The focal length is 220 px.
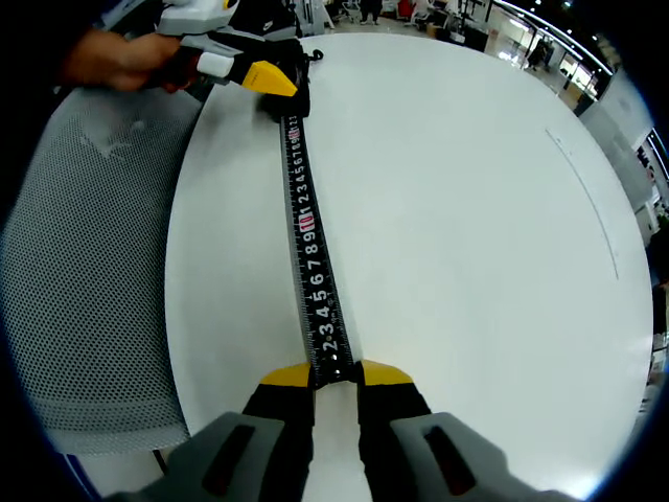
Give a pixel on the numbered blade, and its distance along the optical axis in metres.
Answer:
(310, 241), 0.138 metres

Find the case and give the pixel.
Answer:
(287,53)

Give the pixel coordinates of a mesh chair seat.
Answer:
(95, 263)

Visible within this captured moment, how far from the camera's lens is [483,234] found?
0.496ft

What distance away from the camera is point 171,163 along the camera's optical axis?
7.84 inches

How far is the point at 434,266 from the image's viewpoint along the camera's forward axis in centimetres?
14.5

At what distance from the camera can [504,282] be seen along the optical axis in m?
0.138

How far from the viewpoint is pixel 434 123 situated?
194 mm

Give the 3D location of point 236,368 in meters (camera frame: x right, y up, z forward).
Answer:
(-0.070, -0.074, 0.126)

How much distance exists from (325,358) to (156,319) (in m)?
0.155

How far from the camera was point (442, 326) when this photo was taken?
131mm

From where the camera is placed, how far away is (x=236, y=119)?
0.688ft

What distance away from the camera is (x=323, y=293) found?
125 mm

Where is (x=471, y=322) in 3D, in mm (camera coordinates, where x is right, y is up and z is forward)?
(93, -44, 131)

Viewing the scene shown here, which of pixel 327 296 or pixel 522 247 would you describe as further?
pixel 522 247

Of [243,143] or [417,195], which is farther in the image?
[243,143]

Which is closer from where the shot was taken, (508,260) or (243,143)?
(508,260)

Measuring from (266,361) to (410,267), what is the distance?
4.53 inches

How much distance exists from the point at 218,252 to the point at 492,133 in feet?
1.073

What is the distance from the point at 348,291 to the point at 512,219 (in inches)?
6.49
